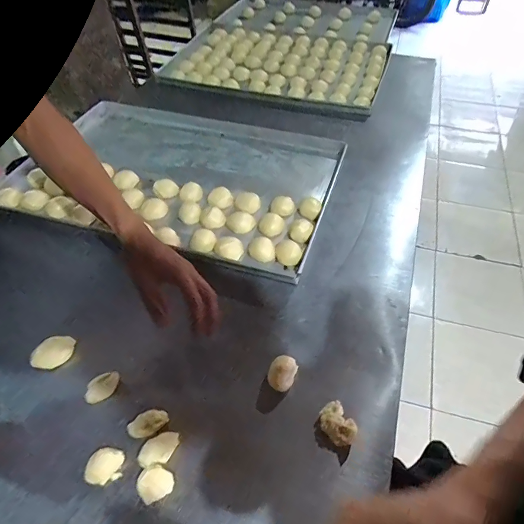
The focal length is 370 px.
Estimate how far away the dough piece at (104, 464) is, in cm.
49.4
